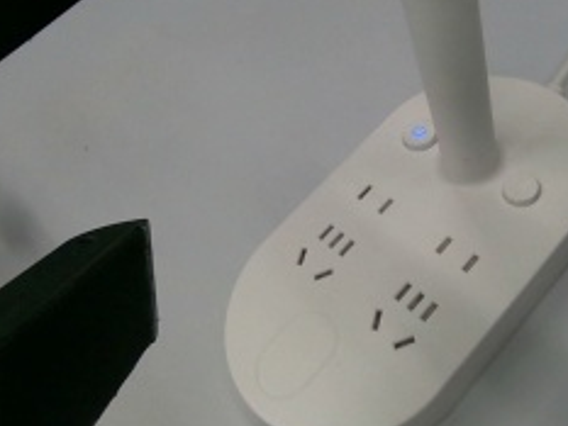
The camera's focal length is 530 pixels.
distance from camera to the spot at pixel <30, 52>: 19 inches
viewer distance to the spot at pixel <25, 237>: 14 inches
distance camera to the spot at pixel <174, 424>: 10 inches
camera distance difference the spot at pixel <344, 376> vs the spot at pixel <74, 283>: 4 inches
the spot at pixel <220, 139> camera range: 13 inches
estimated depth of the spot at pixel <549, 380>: 7 inches
